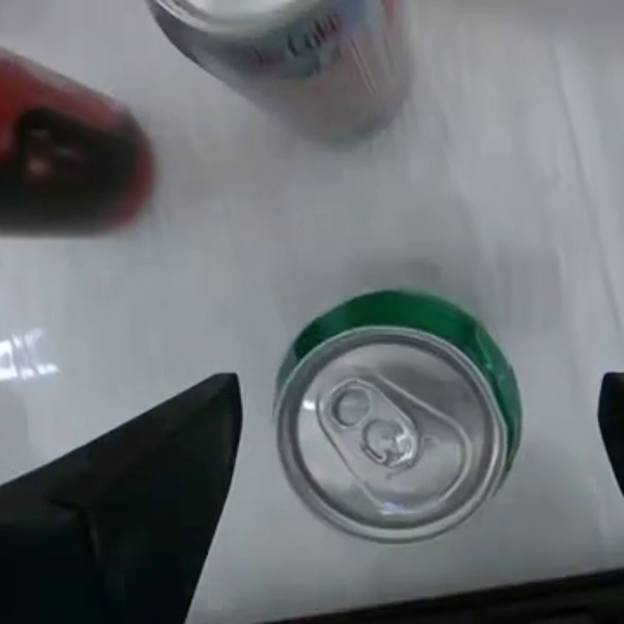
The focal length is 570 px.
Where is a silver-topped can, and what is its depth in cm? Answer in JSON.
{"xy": [399, 397], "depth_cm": 14.7}
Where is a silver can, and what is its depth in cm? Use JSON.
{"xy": [311, 54], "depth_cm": 13.6}
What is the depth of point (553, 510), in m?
0.25
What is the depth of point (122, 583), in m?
0.06
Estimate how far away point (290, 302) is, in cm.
25.5
